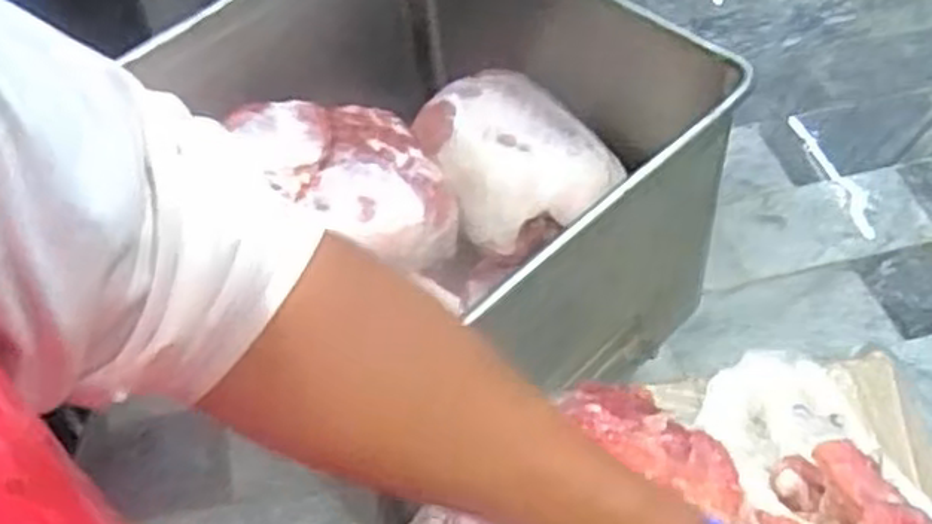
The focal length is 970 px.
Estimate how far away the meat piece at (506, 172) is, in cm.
143.8
